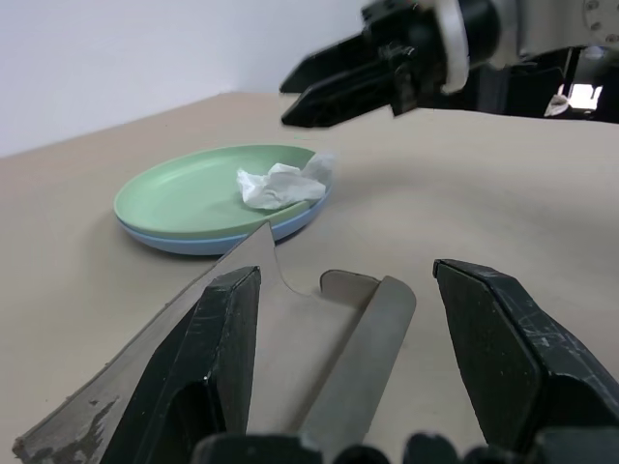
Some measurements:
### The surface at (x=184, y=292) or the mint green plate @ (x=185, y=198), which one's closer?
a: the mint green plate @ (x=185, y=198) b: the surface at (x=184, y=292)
b: the surface at (x=184, y=292)

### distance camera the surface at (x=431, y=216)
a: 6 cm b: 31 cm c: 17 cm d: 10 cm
b: 31 cm

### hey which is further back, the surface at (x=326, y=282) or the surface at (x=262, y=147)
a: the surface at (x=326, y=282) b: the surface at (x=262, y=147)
b: the surface at (x=262, y=147)

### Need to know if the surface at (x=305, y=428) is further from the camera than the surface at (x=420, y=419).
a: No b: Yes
a: No

